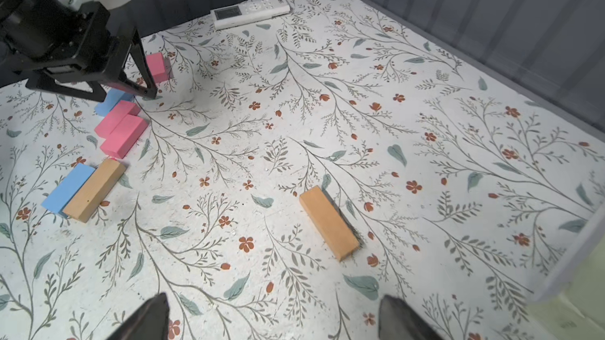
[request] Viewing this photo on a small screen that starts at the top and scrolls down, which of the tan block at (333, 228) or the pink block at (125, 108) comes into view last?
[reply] the tan block
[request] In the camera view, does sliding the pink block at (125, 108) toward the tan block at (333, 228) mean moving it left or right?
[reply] right
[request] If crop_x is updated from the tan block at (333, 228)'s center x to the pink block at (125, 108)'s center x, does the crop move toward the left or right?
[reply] left
